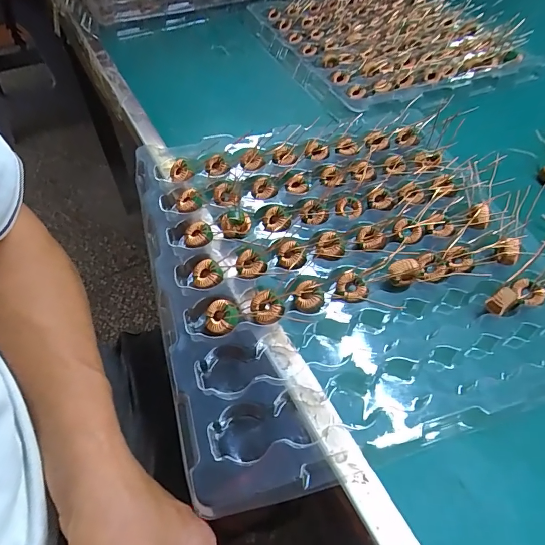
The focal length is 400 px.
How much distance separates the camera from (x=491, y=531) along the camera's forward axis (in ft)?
0.730

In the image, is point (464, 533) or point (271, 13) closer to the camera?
point (464, 533)

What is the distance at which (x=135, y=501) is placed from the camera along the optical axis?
0.235 meters

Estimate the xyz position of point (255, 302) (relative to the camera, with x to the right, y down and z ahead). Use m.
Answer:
(-0.012, 0.020, 0.267)

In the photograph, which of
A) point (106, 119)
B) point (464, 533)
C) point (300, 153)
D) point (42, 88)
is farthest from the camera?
point (42, 88)

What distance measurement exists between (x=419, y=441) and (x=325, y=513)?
667 mm

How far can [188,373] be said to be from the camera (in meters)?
0.234

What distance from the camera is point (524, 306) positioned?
29.0 cm

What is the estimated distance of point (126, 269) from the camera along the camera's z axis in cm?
116.6

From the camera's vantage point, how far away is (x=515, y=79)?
0.481 meters

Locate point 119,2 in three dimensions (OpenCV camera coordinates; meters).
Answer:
(-0.199, -0.351, 0.495)

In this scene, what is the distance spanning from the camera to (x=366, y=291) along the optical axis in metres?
0.282

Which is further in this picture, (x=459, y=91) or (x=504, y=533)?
(x=459, y=91)

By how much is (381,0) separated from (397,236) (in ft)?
1.601

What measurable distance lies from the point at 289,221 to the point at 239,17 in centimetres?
43.6

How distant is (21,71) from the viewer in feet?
4.652

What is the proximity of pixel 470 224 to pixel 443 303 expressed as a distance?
0.249ft

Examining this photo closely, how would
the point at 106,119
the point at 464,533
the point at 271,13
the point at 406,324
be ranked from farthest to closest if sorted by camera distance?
the point at 106,119
the point at 271,13
the point at 406,324
the point at 464,533

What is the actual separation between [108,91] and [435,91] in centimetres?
37.2

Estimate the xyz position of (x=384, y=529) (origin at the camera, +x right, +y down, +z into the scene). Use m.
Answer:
(0.058, 0.132, 0.211)

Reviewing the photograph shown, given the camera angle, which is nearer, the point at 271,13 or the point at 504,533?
the point at 504,533

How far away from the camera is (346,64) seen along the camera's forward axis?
1.554ft

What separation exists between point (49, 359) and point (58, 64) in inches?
57.76
